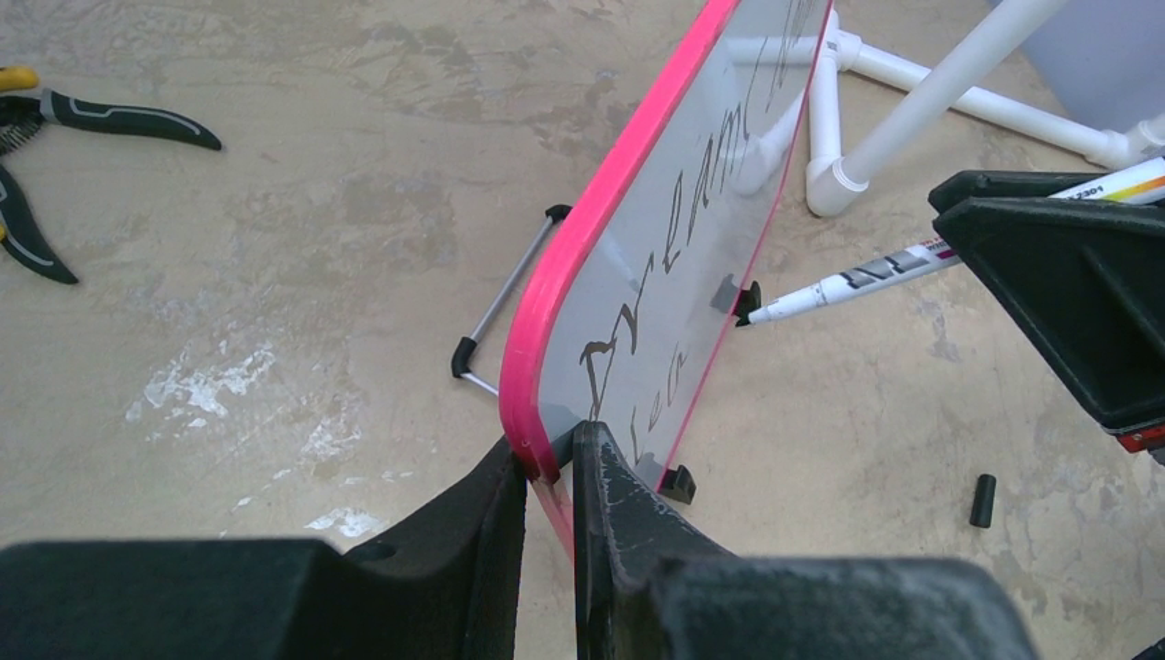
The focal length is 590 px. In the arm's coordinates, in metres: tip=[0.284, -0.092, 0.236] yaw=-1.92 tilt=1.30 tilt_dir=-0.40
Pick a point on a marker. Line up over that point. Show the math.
Marker: at (1134, 186)
Spot straight below the gripper: (559, 432)
Error right in the picture ~ 0.148 m
Error up in the picture ~ 0.064 m
Picture right, in the arm's axes = (cos(yaw), sin(yaw)) = (cos(-1.92), sin(-1.92)) = (-0.342, -0.940)
Picture up, in the arm's axes = (-sin(yaw), cos(yaw)) = (0.940, -0.342)
Move = error right * picture right + error up * picture up = 0.148 * (-0.342, -0.940) + 0.064 * (0.940, -0.342) = (0.010, -0.161) m
New position = tip + move = (0.284, -0.092) + (0.010, -0.161) = (0.294, -0.253) m
Length of the move = sqrt(0.010**2 + (-0.161)**2) = 0.161 m
Lined up before the move (within 0.02 m)? 0.161 >= 0.02, so no
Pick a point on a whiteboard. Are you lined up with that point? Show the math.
Whiteboard: at (640, 271)
Spot straight below the gripper: (559, 432)
Error right in the picture ~ 0.016 m
Error up in the picture ~ 0.038 m
Picture right, in the arm's axes = (cos(yaw), sin(yaw)) = (cos(-1.92), sin(-1.92)) = (-0.342, -0.940)
Picture up, in the arm's axes = (-sin(yaw), cos(yaw)) = (0.940, -0.342)
Move = error right * picture right + error up * picture up = 0.016 * (-0.342, -0.940) + 0.038 * (0.940, -0.342) = (0.030, -0.028) m
New position = tip + move = (0.284, -0.092) + (0.030, -0.028) = (0.314, -0.120) m
Length of the move = sqrt(0.030**2 + (-0.028)**2) = 0.041 m
Lined up (within 0.02 m)? 0.041 >= 0.02, so no
